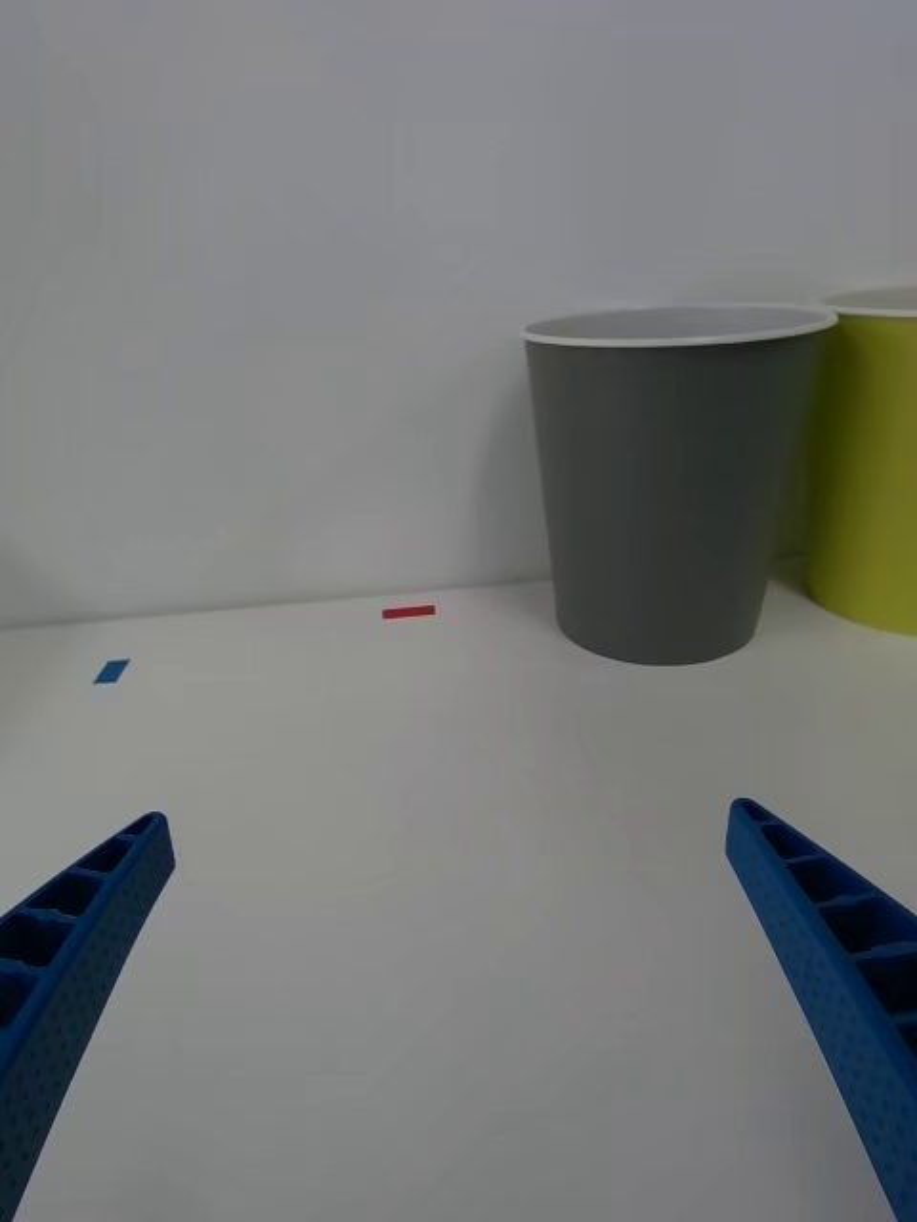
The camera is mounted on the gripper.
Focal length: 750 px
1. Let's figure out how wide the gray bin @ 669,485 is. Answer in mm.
168 millimetres
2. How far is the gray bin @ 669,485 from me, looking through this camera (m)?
0.464 metres
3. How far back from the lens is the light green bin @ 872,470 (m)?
0.526 metres
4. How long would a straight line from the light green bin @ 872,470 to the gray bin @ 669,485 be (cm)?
17.4 centimetres
